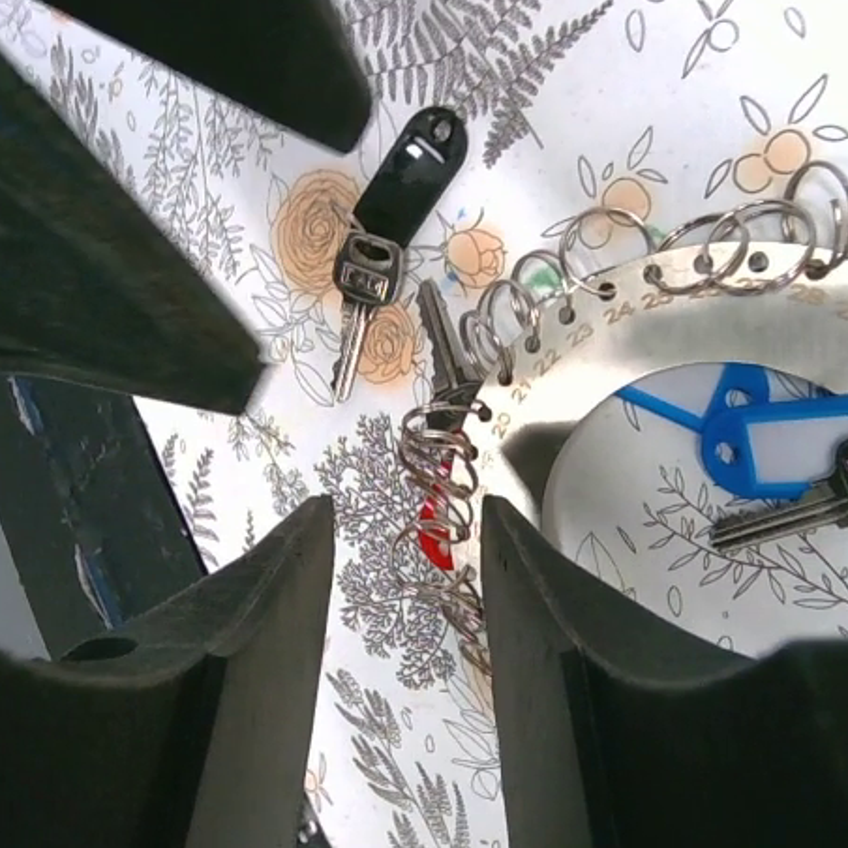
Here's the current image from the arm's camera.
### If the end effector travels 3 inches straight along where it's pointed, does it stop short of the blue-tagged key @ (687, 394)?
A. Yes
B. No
B

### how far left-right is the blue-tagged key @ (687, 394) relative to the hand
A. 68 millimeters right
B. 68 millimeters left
A

